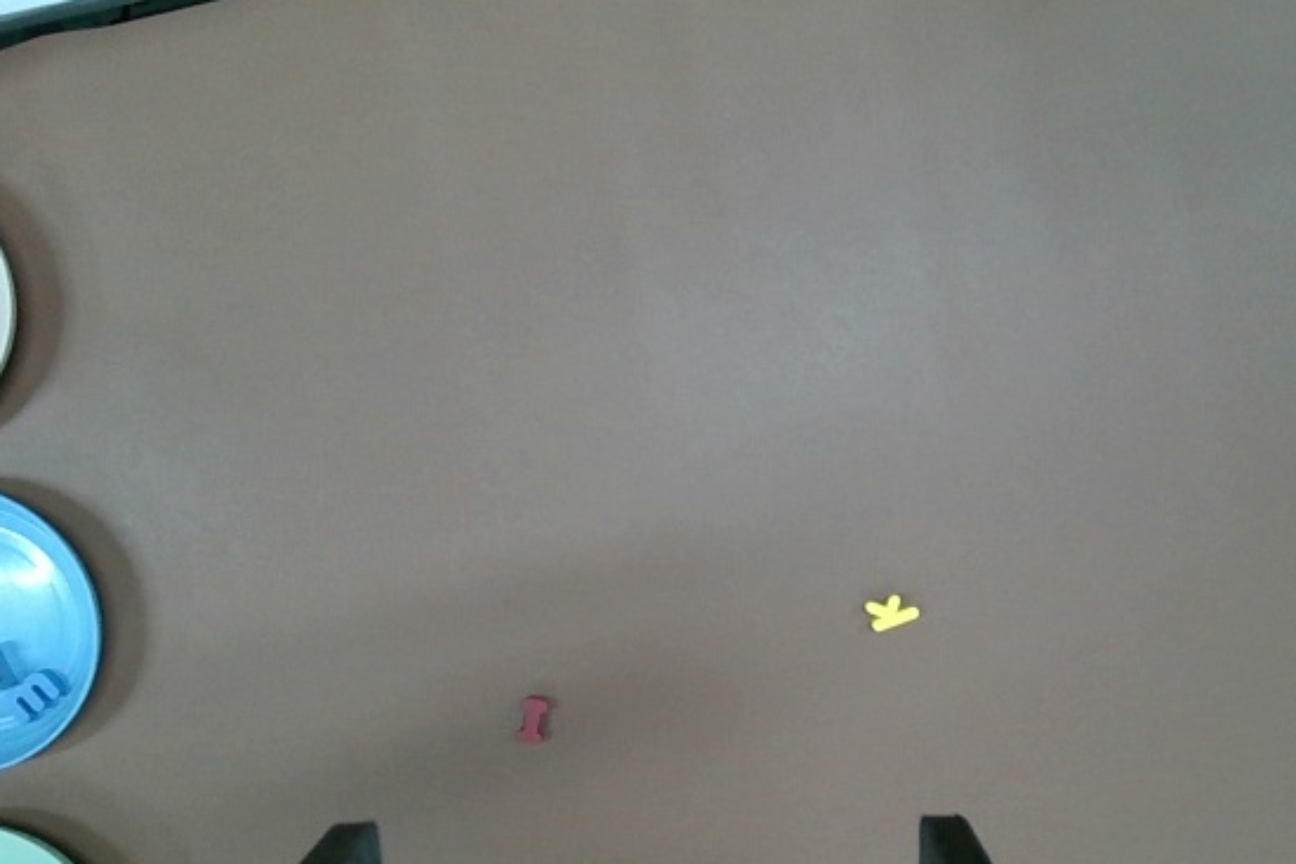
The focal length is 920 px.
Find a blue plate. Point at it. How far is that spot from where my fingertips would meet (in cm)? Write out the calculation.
Where the fingertips would meet: pixel (654, 829), depth ≈ 16.4 cm
Blue plate: pixel (27, 599), depth ≈ 61.7 cm
Ahead = object depth - fingertip depth = 61.7 - 16.4 = 45.3 cm
Right of the fingertips ≈ -45.9 cm
Down from the fingertips ≈ 0.9 cm
Total distance = √(ahead² + right² + down²) = √(45.3² + (-45.9)² + 0.9²) = 64.5 cm
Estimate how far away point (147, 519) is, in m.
0.623
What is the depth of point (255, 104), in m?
0.601
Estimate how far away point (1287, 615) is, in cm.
62.8
